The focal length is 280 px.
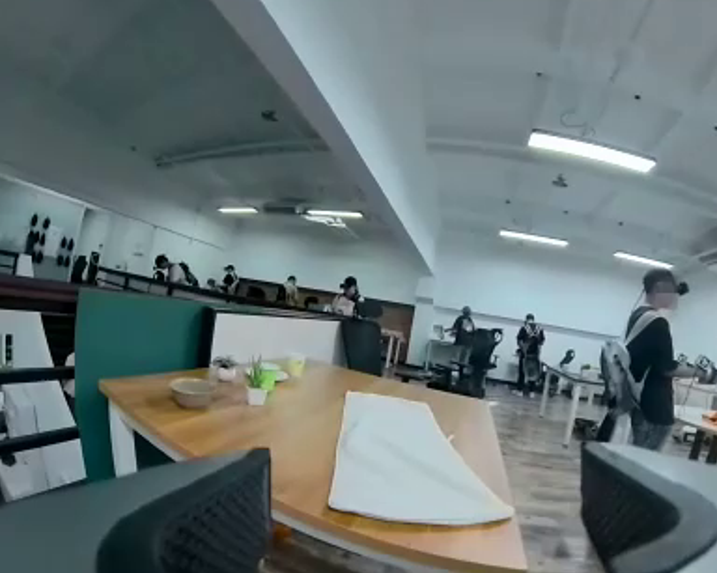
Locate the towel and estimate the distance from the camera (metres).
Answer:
(402, 461), 0.524 metres

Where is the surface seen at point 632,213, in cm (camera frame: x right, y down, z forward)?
(429.6, -134.0, 314.0)

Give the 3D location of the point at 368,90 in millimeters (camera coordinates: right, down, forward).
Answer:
(13, -1404, 1840)

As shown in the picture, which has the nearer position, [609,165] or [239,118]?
[609,165]

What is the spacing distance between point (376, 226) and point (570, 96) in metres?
4.154

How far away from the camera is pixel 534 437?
2350 millimetres

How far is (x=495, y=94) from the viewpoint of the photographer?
2.435m

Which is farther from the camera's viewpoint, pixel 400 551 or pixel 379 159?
pixel 379 159

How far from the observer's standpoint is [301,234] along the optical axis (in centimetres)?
619.2

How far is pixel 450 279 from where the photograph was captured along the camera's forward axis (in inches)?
210.77

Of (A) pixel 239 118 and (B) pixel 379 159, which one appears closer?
(B) pixel 379 159

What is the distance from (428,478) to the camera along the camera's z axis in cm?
45.9

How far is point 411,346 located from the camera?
212.27 inches

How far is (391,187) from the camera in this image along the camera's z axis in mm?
2618

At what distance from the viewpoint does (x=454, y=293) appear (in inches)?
208.42

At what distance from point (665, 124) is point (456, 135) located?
2483 mm

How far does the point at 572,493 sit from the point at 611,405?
853 millimetres

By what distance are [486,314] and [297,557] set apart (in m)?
5.020
